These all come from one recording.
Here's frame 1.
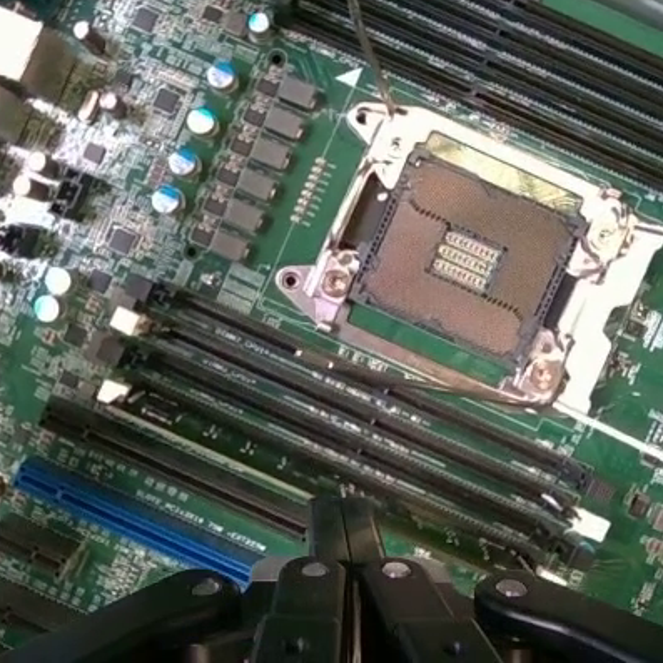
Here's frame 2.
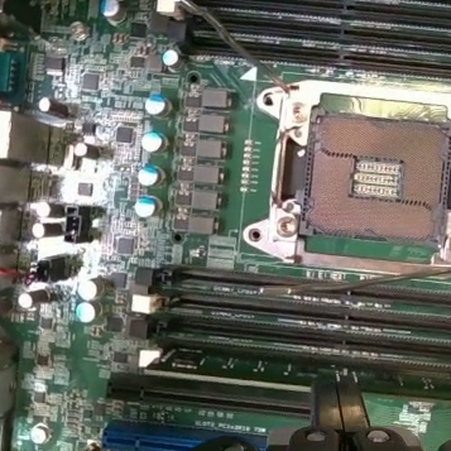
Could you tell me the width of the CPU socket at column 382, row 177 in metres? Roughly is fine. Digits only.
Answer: 0.06
